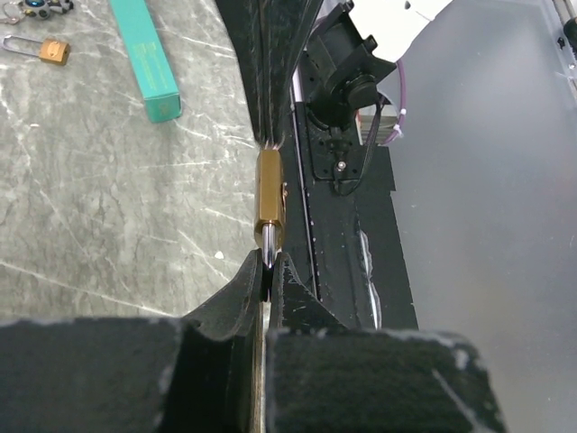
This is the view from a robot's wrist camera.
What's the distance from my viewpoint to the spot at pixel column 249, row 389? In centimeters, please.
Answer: 7.0 centimeters or so.
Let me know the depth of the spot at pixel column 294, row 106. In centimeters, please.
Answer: The spot at pixel column 294, row 106 sits about 48.9 centimeters away.
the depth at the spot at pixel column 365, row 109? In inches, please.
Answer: It's about 19.0 inches away.
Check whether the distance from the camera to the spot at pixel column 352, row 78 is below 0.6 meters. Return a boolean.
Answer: true
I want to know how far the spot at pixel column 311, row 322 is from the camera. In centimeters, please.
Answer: About 7.8 centimeters.
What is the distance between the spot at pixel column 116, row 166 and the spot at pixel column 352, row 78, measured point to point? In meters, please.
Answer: Estimated: 0.284 meters.
